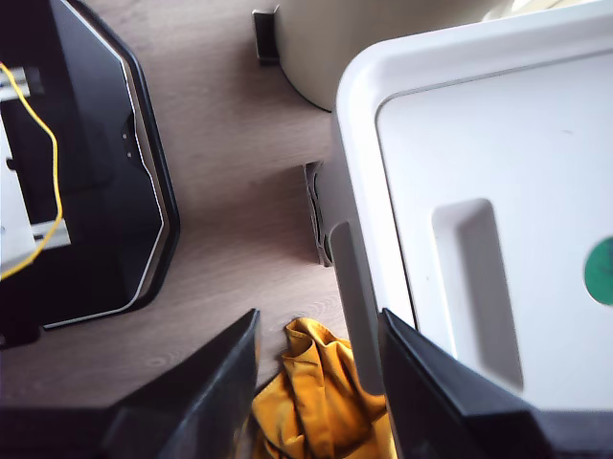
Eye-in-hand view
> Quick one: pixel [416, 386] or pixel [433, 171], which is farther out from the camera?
pixel [433, 171]
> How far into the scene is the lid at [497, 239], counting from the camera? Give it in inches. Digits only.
8.5
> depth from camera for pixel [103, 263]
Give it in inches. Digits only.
28.1
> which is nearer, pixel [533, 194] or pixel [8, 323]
pixel [533, 194]
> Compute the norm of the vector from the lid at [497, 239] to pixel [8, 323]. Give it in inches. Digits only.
30.3
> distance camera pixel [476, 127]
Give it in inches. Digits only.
8.3
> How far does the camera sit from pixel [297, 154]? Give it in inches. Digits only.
33.6
